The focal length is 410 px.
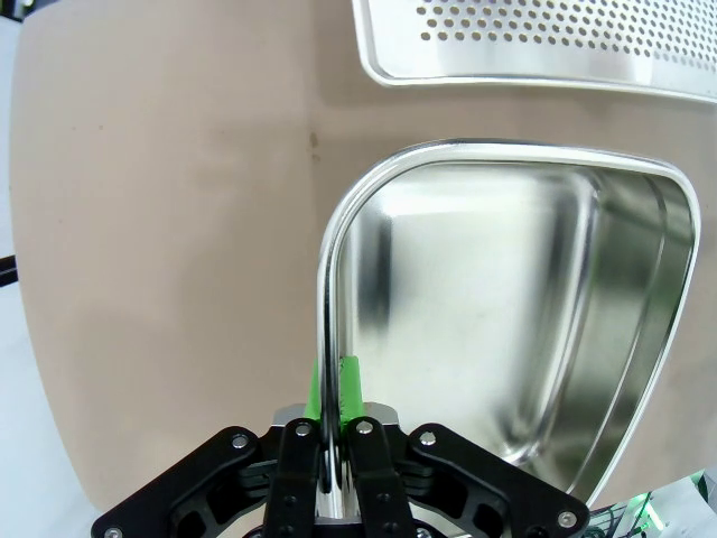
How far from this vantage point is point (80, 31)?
0.265m

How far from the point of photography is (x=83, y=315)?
32.9 centimetres

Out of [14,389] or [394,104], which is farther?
[14,389]

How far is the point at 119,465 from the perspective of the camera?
1.224 ft

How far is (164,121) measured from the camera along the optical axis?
29.1 centimetres

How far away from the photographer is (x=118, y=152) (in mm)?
296

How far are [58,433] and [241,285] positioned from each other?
0.317 m

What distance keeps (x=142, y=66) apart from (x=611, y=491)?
2.275 feet

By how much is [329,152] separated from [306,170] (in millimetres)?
23

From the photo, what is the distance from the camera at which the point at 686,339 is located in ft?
1.144

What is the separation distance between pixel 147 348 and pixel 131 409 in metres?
0.080

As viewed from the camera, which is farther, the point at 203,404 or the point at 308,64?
the point at 203,404

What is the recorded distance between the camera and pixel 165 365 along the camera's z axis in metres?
0.342

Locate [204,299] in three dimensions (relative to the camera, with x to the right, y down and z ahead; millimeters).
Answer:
(-130, 21, 328)

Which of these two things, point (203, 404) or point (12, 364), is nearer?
point (203, 404)

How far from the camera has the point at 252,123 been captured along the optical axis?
0.295 metres

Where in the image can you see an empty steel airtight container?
(504, 325)

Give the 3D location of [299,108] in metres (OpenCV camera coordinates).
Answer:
(-0.045, -0.128, 0.293)
